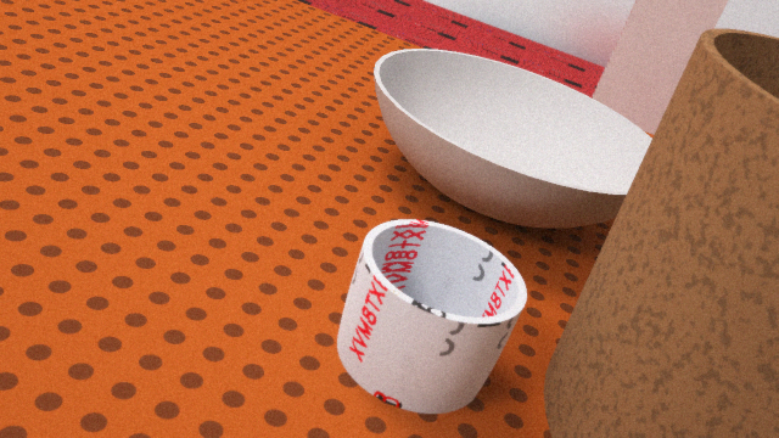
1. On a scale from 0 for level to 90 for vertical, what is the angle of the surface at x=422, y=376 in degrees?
87 degrees
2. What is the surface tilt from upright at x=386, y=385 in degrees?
4 degrees
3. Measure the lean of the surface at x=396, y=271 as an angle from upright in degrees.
2 degrees
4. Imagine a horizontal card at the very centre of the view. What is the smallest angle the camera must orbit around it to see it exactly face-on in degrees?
61 degrees
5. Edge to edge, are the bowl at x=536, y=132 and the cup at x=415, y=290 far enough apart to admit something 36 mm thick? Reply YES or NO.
YES
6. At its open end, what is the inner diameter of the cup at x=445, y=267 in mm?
57 mm
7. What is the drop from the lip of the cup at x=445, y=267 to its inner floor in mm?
40 mm
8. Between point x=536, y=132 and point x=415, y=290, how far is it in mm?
228 mm
